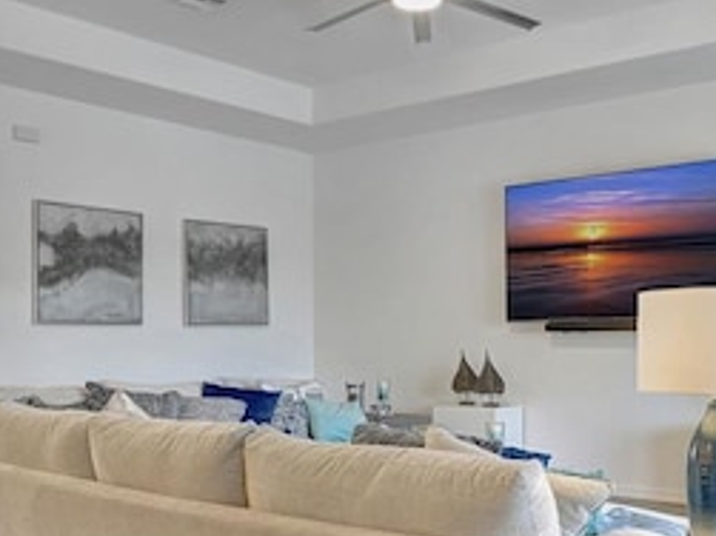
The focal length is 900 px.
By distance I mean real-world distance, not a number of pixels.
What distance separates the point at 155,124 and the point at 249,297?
1574mm

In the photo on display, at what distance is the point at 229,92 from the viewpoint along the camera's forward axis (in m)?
6.74

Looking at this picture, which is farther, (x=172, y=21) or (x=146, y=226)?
(x=146, y=226)

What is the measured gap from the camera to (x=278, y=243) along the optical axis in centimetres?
804

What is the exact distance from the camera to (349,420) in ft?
18.8

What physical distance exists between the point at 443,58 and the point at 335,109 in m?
1.08

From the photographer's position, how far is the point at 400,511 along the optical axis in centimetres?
220

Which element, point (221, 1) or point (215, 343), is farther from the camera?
point (215, 343)

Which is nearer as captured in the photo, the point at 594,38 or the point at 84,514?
the point at 84,514

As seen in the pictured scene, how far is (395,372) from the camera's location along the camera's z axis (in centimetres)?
756

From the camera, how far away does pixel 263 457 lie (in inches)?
102

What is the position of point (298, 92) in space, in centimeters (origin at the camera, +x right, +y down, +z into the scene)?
(-43, -132, 718)

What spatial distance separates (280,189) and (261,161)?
12.2 inches

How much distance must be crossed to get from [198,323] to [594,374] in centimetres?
316

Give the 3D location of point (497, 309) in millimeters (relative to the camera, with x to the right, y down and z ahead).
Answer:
(1095, 329, 6916)

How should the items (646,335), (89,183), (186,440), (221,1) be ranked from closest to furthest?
(646,335)
(186,440)
(221,1)
(89,183)

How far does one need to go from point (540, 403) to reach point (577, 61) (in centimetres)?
248

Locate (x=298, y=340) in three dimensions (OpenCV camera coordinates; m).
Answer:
(-0.51, 0.67, 8.13)

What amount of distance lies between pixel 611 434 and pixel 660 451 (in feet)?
1.25

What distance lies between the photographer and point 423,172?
7458 mm

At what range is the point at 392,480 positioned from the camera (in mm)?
2245

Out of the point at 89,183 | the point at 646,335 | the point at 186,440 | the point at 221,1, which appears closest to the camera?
the point at 646,335

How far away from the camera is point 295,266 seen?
8.17 metres
